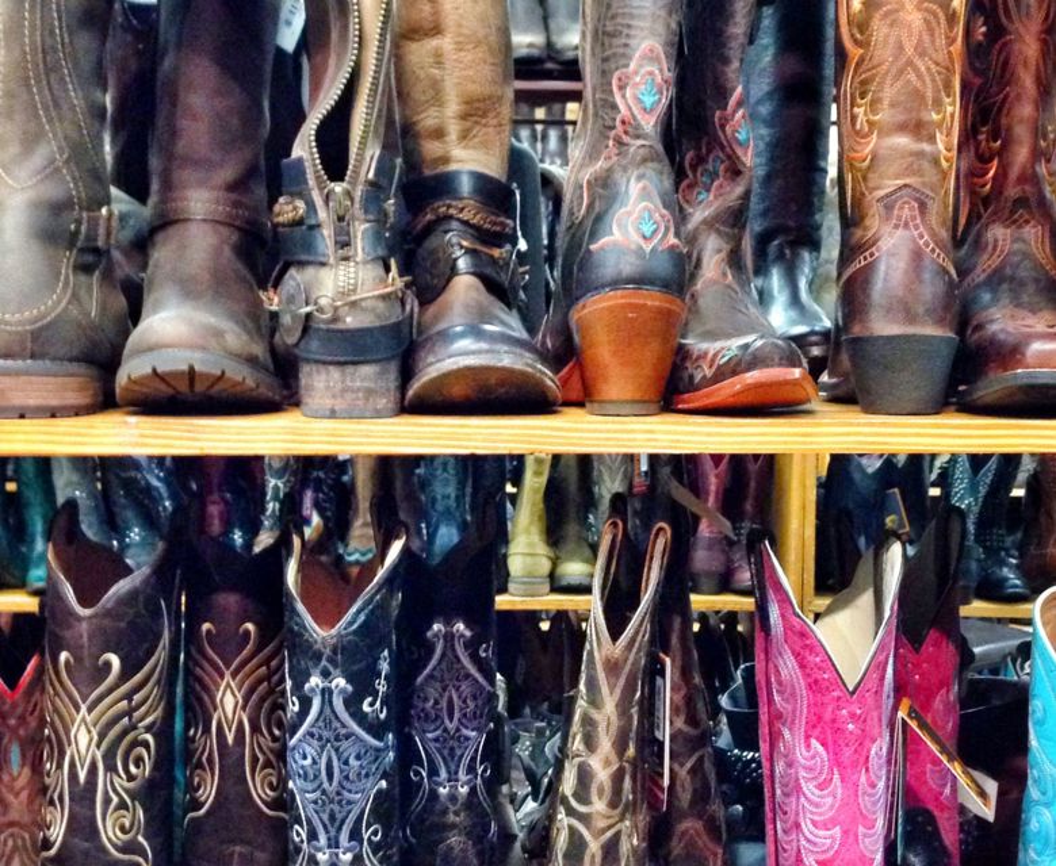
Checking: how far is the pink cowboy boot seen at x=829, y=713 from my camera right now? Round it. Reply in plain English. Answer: It's about 1.2 m away.
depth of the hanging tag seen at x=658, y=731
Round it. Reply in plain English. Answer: Looks like 1.3 m.
